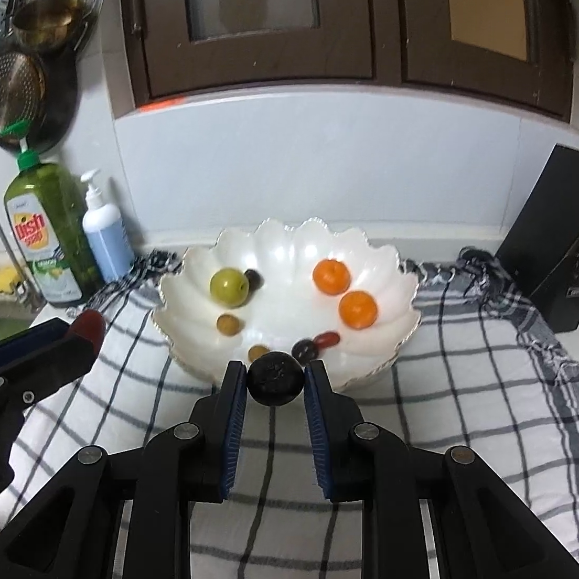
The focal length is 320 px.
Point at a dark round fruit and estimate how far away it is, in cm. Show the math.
Position in the image: (274, 375)
Edge pixels: (254, 399), (294, 359)
Size in pixels = √((294 - 254)² + (399 - 359)²) = 57 px
True size ≈ 2.2 cm
Depth = focal length · true size / size in pixels = 320 · 2.2 / 57 = 12.4 cm
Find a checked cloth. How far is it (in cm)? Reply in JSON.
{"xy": [484, 377], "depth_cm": 29.1}
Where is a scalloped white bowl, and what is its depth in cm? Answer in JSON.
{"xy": [289, 309], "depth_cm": 40.0}
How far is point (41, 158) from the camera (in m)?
0.404
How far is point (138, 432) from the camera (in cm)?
27.7
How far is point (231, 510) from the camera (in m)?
0.215
